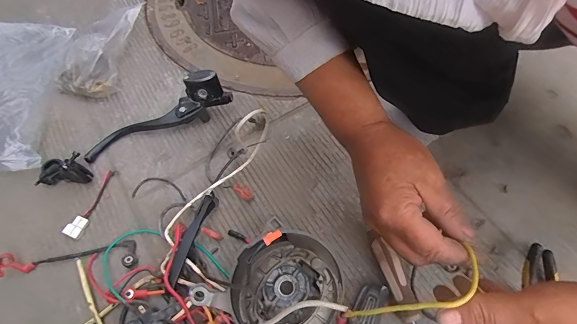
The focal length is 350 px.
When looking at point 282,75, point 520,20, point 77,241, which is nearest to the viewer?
point 520,20

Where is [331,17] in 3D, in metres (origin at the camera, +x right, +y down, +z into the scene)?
(0.037, -0.124, 0.303)

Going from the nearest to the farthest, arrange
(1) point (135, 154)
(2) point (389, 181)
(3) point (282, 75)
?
(2) point (389, 181)
(1) point (135, 154)
(3) point (282, 75)

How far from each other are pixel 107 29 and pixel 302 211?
0.508 metres

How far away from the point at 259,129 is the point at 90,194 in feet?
0.874

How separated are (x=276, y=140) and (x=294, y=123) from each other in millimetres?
42

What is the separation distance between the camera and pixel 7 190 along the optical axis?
520 mm

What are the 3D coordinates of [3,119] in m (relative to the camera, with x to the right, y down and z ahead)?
(-0.419, -0.063, 0.518)

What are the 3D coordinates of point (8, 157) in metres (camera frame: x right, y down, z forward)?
(-0.395, -0.006, 0.496)

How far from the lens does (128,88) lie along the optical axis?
2.001 ft

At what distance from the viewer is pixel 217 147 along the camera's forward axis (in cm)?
53.4

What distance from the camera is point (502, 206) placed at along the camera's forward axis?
1.556 ft

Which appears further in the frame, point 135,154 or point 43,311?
point 135,154

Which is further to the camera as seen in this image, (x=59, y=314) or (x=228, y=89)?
(x=228, y=89)

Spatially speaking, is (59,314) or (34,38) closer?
(59,314)

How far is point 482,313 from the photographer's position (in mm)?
227

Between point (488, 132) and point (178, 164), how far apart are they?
46.7 centimetres

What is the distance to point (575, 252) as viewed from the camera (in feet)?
1.447

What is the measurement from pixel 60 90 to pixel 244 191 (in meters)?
0.385

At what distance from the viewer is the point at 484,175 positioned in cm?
49.5

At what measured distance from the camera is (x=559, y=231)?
1.487 ft

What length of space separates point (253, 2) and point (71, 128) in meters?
0.429

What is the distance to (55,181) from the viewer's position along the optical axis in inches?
20.44
